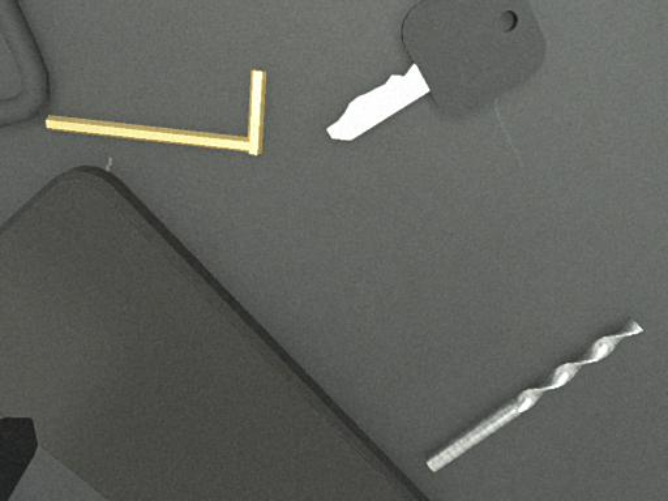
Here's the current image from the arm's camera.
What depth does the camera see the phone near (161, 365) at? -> about 14.0 cm
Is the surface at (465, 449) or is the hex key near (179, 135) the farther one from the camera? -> the surface at (465, 449)
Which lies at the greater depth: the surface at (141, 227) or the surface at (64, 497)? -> the surface at (64, 497)
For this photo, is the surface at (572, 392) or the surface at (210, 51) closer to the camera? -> the surface at (210, 51)
